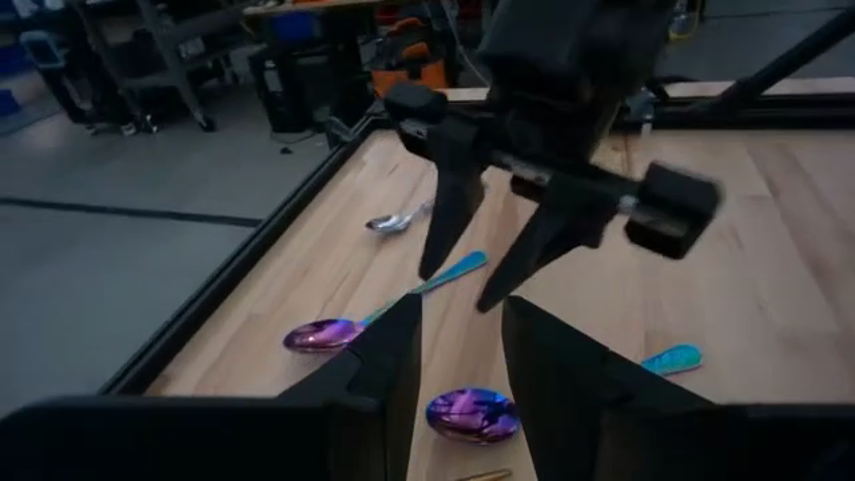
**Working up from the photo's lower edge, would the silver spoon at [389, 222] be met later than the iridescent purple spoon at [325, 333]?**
yes

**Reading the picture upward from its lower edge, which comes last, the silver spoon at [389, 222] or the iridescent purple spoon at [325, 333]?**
the silver spoon

